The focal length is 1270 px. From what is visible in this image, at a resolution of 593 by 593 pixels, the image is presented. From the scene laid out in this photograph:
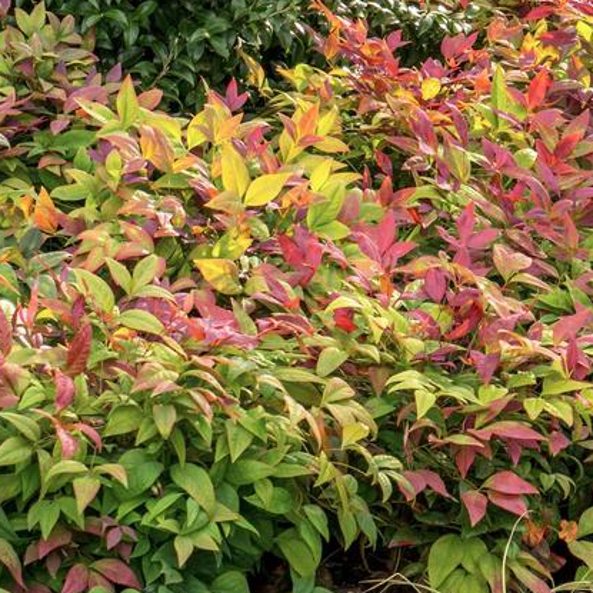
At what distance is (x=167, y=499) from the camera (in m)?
2.61

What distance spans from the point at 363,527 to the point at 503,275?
83cm

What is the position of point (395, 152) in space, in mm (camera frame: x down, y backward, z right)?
(-482, -4279, 329)

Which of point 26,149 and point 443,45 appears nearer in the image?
point 26,149

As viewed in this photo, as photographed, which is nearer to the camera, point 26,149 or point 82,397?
point 82,397

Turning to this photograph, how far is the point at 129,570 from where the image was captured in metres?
2.58

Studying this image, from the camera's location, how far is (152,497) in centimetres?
267

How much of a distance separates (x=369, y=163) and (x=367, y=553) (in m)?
1.48

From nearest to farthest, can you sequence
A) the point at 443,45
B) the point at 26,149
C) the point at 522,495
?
1. the point at 522,495
2. the point at 26,149
3. the point at 443,45

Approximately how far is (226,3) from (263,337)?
1.75m

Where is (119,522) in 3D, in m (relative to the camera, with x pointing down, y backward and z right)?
(0.48, -2.64, -0.37)

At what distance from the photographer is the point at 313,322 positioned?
320 cm

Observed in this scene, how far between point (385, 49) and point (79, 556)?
2270mm

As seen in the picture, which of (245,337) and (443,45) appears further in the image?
(443,45)

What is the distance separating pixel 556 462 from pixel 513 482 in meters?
0.34

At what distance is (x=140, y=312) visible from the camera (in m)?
2.77

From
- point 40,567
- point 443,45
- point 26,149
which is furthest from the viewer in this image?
point 443,45

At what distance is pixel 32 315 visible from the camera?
9.17ft

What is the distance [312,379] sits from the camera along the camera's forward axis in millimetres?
2845

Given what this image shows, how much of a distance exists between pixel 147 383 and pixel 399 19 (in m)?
2.61

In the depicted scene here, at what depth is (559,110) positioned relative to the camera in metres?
4.10

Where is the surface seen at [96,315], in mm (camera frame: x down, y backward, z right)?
(42, -2862, -454)

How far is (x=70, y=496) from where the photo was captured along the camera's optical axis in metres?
2.57
